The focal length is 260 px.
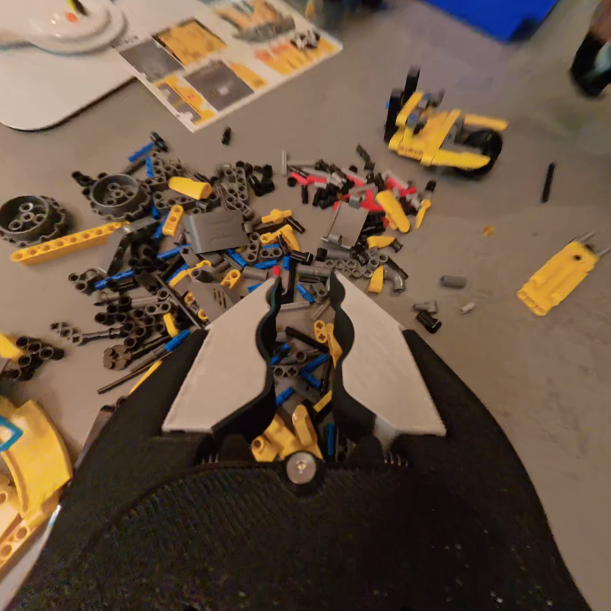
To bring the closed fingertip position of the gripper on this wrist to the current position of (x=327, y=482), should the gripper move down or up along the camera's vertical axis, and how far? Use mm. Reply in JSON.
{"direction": "down", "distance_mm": 49}

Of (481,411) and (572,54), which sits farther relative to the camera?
(572,54)

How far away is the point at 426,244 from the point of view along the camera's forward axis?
202 millimetres

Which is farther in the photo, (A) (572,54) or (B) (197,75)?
(A) (572,54)

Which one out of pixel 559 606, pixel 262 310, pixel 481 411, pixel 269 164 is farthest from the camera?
pixel 269 164

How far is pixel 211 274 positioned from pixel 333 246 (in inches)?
3.52

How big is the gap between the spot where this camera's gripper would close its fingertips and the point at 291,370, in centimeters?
5.7

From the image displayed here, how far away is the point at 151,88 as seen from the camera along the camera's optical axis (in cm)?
22.7

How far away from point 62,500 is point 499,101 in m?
0.47

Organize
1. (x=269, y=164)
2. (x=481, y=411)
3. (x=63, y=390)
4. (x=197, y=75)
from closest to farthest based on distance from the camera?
1. (x=481, y=411)
2. (x=63, y=390)
3. (x=269, y=164)
4. (x=197, y=75)

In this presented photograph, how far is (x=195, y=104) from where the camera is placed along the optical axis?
228mm

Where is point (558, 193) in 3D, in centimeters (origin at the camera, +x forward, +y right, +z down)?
(23.0, 22.7, -10.0)

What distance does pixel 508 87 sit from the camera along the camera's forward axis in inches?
10.73

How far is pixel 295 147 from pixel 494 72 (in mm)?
249

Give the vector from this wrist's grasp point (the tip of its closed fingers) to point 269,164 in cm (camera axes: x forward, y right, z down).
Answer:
(6.2, -3.0, -10.4)

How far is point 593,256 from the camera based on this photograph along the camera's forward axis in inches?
7.91

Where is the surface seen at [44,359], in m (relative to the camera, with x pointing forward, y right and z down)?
(0.151, -0.154, 0.032)

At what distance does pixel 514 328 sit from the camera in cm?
18.5

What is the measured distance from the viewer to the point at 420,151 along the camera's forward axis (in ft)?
0.69

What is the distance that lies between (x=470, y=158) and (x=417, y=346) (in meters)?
0.19

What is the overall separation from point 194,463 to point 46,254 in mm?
196

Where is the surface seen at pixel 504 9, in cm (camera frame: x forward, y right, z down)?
(27.5, 21.3, -31.8)

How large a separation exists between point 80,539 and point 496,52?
1.587 feet

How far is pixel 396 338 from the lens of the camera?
0.09 meters

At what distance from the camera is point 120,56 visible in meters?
0.23

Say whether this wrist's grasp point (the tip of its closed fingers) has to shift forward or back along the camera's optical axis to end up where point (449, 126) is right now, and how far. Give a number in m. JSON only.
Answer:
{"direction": "forward", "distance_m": 0.064}

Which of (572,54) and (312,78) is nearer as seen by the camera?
(312,78)
